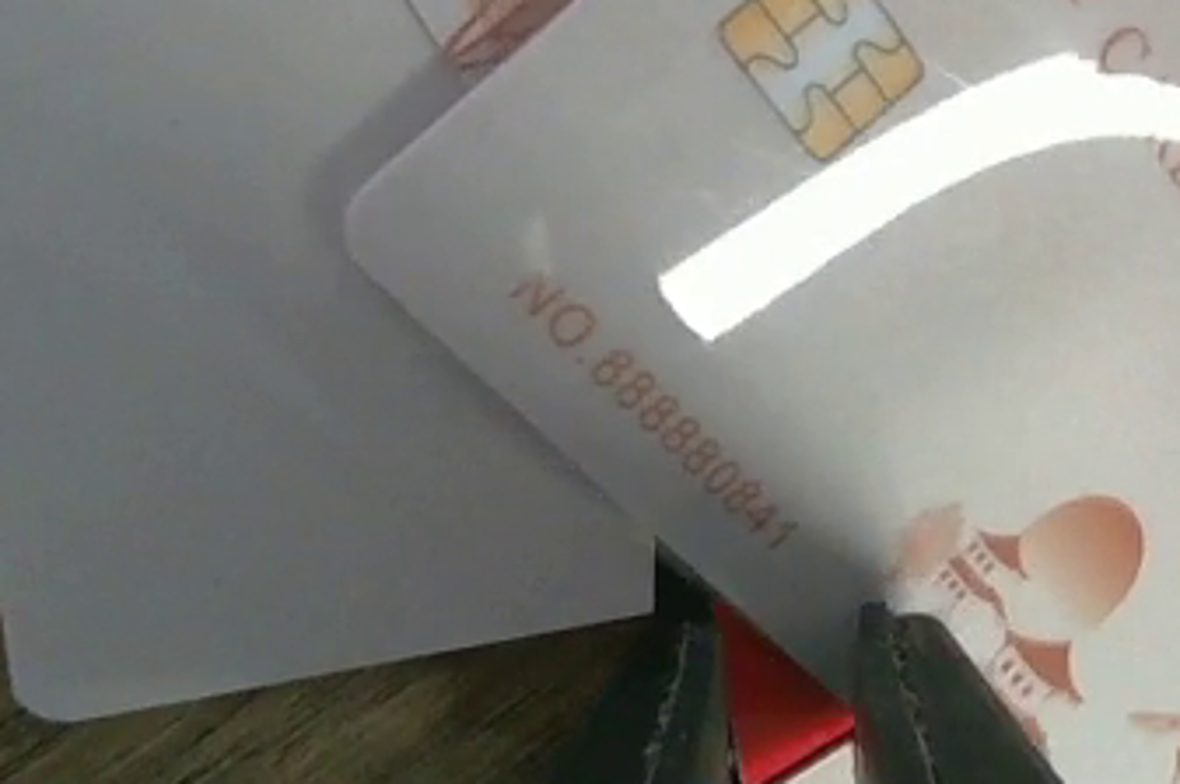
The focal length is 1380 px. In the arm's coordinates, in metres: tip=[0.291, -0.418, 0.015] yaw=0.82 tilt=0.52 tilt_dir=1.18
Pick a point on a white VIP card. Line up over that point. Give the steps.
White VIP card: pixel (982, 292)
Where the gripper would land: (790, 693)
Offset right in the picture ≈ 0.012 m
Offset up in the picture ≈ 0.028 m
Picture right, in the arm's axes = (cos(yaw), sin(yaw)) = (cos(0.82), sin(0.82)) = (0.682, 0.731)
Picture up, in the arm's axes = (-sin(yaw), cos(yaw)) = (-0.731, 0.682)
Move = offset right × picture right + offset up × picture up = 0.012 × (0.682, 0.731) + 0.028 × (-0.731, 0.682) = (-0.012, 0.028) m
Target = tip + move = (0.291, -0.418) + (-0.012, 0.028) = (0.279, -0.390) m
Length of the move = √((-0.012)² + 0.028²) = 0.030 m
Lined up before moving (within 0.02 m)? 0.030 ≥ 0.02, so no
